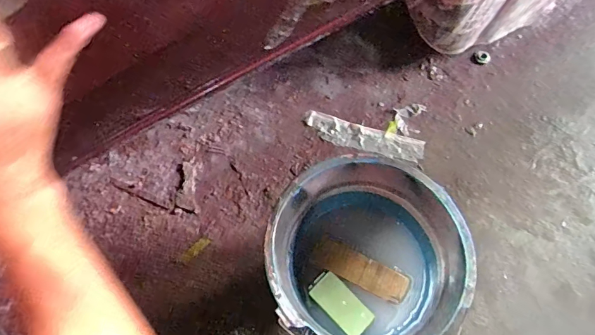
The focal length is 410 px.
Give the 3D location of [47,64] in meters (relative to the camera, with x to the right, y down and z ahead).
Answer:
(-0.188, -0.077, 0.311)

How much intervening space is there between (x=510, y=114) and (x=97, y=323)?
80.7 cm

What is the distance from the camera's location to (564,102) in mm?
820

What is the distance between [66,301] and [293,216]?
33.2cm

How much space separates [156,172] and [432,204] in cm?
55.3

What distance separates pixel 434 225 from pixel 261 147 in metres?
0.410

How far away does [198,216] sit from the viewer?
801mm

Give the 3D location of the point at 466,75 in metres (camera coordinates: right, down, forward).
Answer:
(0.367, -0.200, 0.869)

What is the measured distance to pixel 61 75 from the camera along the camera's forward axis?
12.69 inches

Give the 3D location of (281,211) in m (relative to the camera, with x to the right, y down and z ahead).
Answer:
(-0.021, 0.059, 0.555)

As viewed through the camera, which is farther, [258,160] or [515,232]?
[258,160]

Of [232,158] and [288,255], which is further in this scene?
[232,158]

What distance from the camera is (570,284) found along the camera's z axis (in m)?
0.621

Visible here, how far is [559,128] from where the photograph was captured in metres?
0.793

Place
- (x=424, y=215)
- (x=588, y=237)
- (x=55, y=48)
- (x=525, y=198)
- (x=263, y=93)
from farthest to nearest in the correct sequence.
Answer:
(x=263, y=93) → (x=525, y=198) → (x=588, y=237) → (x=424, y=215) → (x=55, y=48)

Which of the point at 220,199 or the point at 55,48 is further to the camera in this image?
the point at 220,199

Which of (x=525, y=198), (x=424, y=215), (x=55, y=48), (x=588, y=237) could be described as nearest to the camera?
(x=55, y=48)

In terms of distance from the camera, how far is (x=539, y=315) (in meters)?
0.609

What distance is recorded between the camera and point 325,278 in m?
0.623

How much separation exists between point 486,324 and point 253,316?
38.8 centimetres

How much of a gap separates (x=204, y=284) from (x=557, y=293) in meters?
0.585

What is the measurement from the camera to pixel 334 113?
0.878m

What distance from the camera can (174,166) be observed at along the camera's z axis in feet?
2.769
